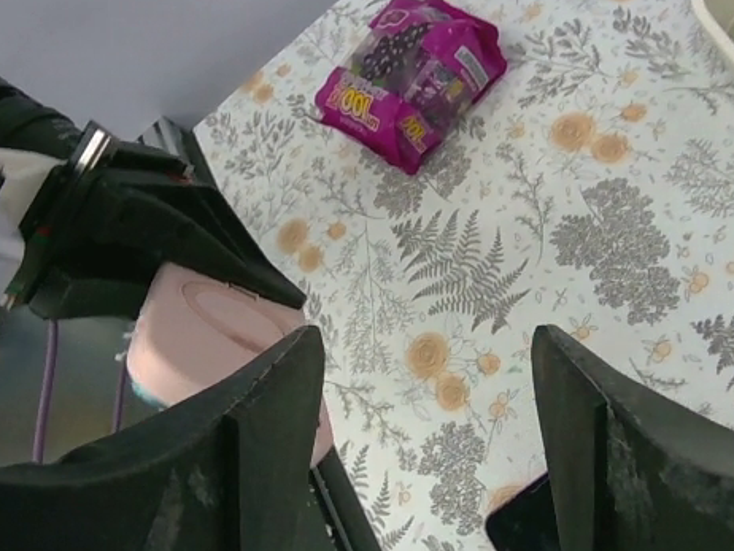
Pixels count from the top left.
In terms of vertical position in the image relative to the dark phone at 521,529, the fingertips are further up.
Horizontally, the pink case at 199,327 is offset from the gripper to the left.
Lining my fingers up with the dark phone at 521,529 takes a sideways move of 7 centimetres right.
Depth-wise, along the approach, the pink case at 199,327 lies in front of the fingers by 5 centimetres.
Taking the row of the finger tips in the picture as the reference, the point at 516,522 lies below it.
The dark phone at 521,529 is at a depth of 44 centimetres.
